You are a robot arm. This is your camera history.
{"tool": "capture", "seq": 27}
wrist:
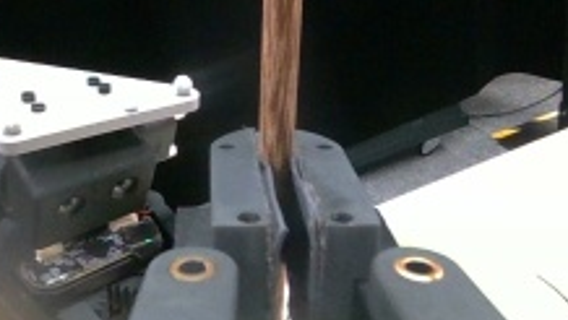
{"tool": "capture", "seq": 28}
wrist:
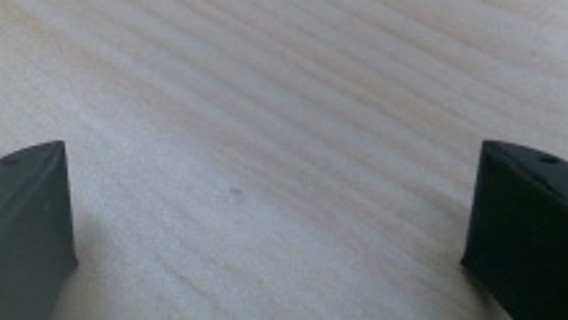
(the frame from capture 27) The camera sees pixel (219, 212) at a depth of 8 cm.
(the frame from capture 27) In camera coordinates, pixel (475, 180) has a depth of 54 cm.
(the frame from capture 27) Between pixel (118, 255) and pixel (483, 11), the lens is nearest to pixel (118, 255).
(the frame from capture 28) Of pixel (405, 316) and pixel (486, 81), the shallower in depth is pixel (405, 316).
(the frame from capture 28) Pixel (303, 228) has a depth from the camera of 11 cm.
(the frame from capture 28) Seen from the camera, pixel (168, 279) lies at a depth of 10 cm.
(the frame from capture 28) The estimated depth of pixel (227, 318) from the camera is 10 cm.
